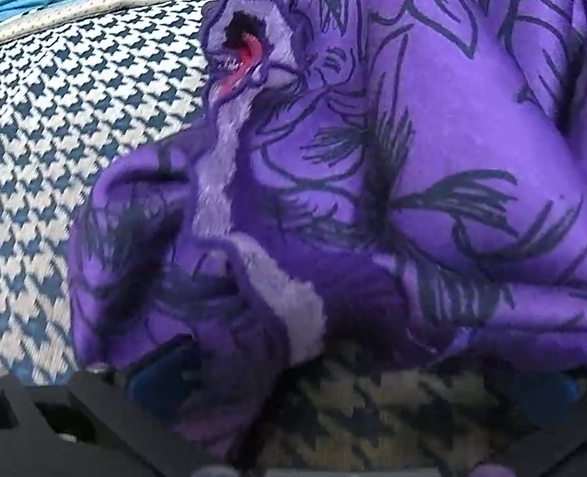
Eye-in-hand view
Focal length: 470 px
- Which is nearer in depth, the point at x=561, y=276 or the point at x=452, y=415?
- The point at x=561, y=276 is nearer the lens.
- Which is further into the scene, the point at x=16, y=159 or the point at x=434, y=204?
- The point at x=16, y=159 is further.
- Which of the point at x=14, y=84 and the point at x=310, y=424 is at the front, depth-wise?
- The point at x=310, y=424, I think.
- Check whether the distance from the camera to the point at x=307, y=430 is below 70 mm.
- no
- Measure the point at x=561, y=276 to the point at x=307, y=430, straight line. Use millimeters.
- That's roughly 99 mm.
